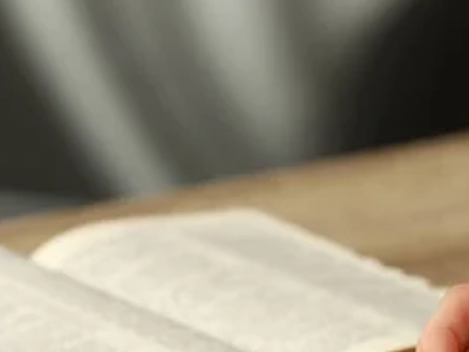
Question: What's the distance to the book page at column 253, row 287 from the camera position?
Answer: Depth: 1.23 meters.

Question: From the camera, how far is the point at column 92, row 351?
Answer: Maybe 1.15 meters.

Question: Is the distance from the camera to the point at column 464, row 161 greater than the distance to the point at column 381, row 314? Answer yes or no.
Answer: Yes.

Question: Give me the range from the camera to the point at column 152, row 247.
Answer: Depth: 1.28 meters.

Question: The point at column 464, row 161 to the book page at column 253, row 287, how far?
Answer: About 0.34 meters apart.

